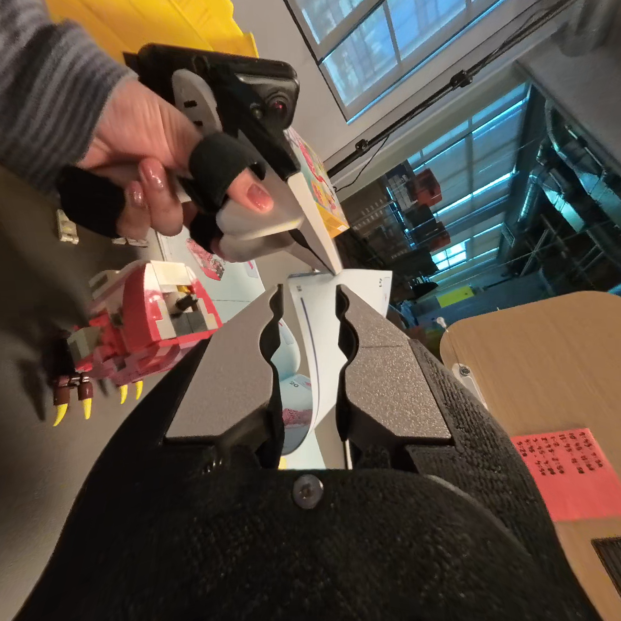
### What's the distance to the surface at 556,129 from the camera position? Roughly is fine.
2.9 m

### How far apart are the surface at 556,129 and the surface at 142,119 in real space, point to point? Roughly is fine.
4.5 m

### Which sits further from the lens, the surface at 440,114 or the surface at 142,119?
the surface at 440,114

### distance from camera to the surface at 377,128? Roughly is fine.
3.1 m

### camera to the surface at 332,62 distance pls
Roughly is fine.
2.6 m

